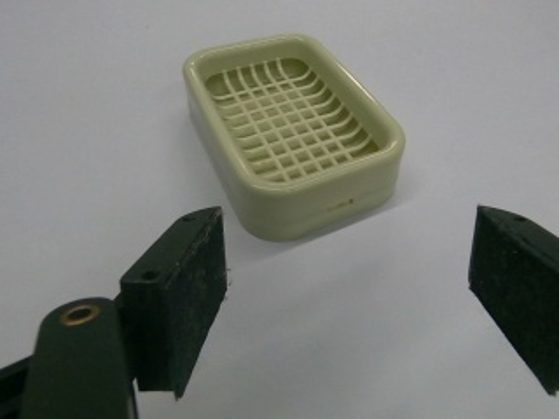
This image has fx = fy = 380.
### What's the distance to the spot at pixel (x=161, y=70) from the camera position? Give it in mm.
264 millimetres

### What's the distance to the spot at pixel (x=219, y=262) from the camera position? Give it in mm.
95 millimetres

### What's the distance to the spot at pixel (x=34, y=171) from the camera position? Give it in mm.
204 millimetres

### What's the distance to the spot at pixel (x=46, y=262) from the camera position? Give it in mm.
171 millimetres

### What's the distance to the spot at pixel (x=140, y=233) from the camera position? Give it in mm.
180 millimetres

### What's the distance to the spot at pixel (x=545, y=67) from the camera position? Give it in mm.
272 millimetres

